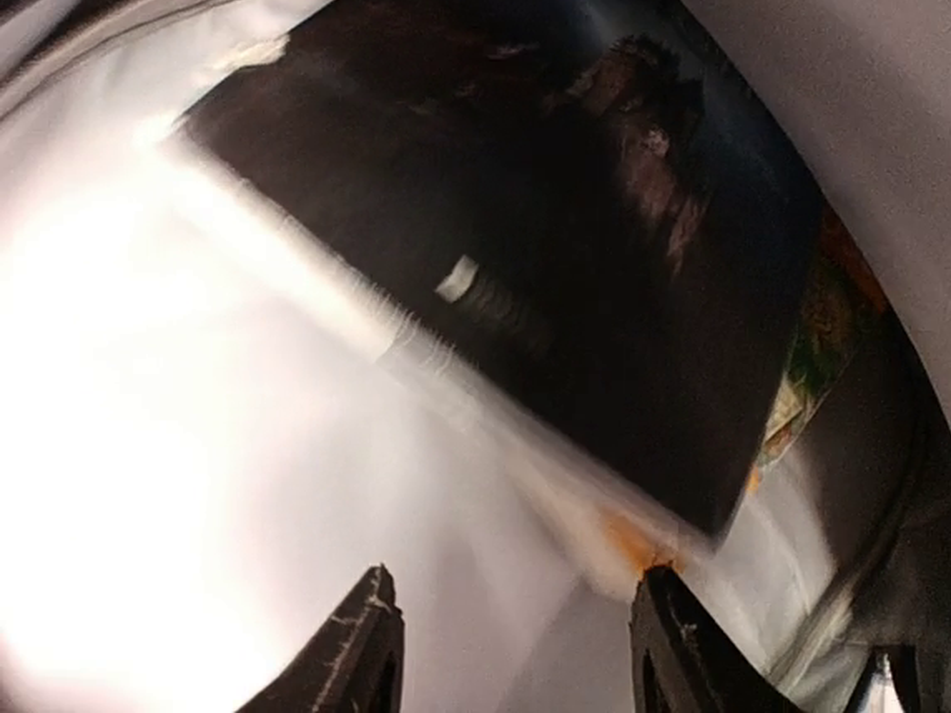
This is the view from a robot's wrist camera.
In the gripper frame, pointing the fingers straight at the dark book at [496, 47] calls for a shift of 1 cm to the left and 9 cm up.
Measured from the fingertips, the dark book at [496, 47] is 12 cm away.
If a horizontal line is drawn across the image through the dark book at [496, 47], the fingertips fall below it.
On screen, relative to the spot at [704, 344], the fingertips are lower.
